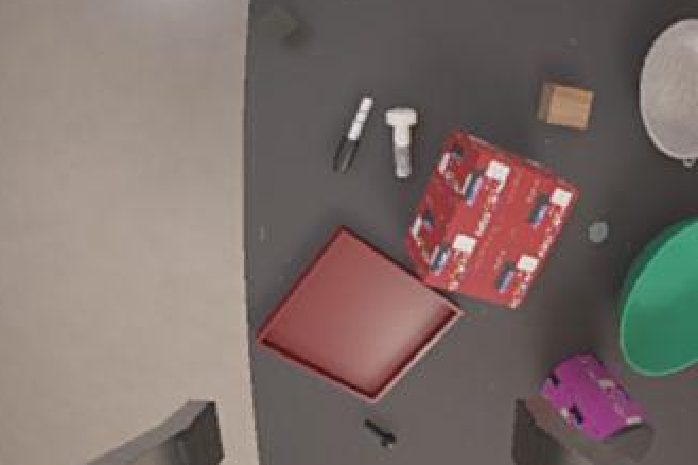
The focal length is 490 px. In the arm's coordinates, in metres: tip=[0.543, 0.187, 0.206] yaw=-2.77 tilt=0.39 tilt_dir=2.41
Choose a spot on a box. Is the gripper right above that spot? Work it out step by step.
Box: at (486, 221)
Spot straight below the gripper: (319, 187)
Offset right in the picture ~ 0.100 m
Offset up in the picture ~ -0.010 m
Picture right, in the arm's axes = (cos(yaw), sin(yaw)) = (cos(-2.77), sin(-2.77)) = (-0.932, -0.363)
Picture up, in the arm's axes = (-sin(yaw), cos(yaw)) = (0.363, -0.932)
Move = offset right * picture right + offset up * picture up = 0.100 * (-0.932, -0.363) + (-0.010) * (0.363, -0.932) = (-0.097, -0.027) m
Target = tip + move = (0.543, 0.187) + (-0.097, -0.027) = (0.446, 0.160) m
Distance to move = sqrt((-0.097)**2 + (-0.027)**2) = 0.101 m
Lined up (within 0.02 m)? 0.101 >= 0.02, so no
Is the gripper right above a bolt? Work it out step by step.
Bolt: at (402, 136)
Spot straight below the gripper: (319, 187)
Offset right in the picture ~ 0.056 m
Offset up in the picture ~ 0.035 m
Picture right, in the arm's axes = (cos(yaw), sin(yaw)) = (cos(-2.77), sin(-2.77)) = (-0.932, -0.363)
Picture up, in the arm's axes = (-sin(yaw), cos(yaw)) = (0.363, -0.932)
Move = offset right * picture right + offset up * picture up = 0.056 * (-0.932, -0.363) + 0.035 * (0.363, -0.932) = (-0.039, -0.053) m
Target = tip + move = (0.543, 0.187) + (-0.039, -0.053) = (0.504, 0.134) m
Distance to move = sqrt((-0.039)**2 + (-0.053)**2) = 0.066 m
Lined up (within 0.02 m)? 0.066 >= 0.02, so no
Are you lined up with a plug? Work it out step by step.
Plug: at (351, 141)
Spot straight below the gripper: (319, 187)
Offset right in the picture ~ 0.022 m
Offset up in the picture ~ 0.034 m
Picture right, in the arm's axes = (cos(yaw), sin(yaw)) = (cos(-2.77), sin(-2.77)) = (-0.932, -0.363)
Picture up, in the arm's axes = (-sin(yaw), cos(yaw)) = (0.363, -0.932)
Move = offset right * picture right + offset up * picture up = 0.022 * (-0.932, -0.363) + 0.034 * (0.363, -0.932) = (-0.008, -0.040) m
Target = tip + move = (0.543, 0.187) + (-0.008, -0.040) = (0.535, 0.147) m
Distance to move = sqrt((-0.008)**2 + (-0.040)**2) = 0.041 m
Lined up (within 0.02 m)? 0.041 >= 0.02, so no
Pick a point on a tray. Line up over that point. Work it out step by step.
Tray: at (357, 317)
Spot straight below the gripper: (319, 187)
Offset right in the picture ~ 0.020 m
Offset up in the picture ~ -0.110 m
Picture right, in the arm's axes = (cos(yaw), sin(yaw)) = (cos(-2.77), sin(-2.77)) = (-0.932, -0.363)
Picture up, in the arm's axes = (-sin(yaw), cos(yaw)) = (0.363, -0.932)
Move = offset right * picture right + offset up * picture up = 0.020 * (-0.932, -0.363) + (-0.110) * (0.363, -0.932) = (-0.059, 0.095) m
Target = tip + move = (0.543, 0.187) + (-0.059, 0.095) = (0.484, 0.282) m
Distance to move = sqrt((-0.059)**2 + 0.095**2) = 0.112 m
Lined up before the move (within 0.02 m)? 0.112 >= 0.02, so no
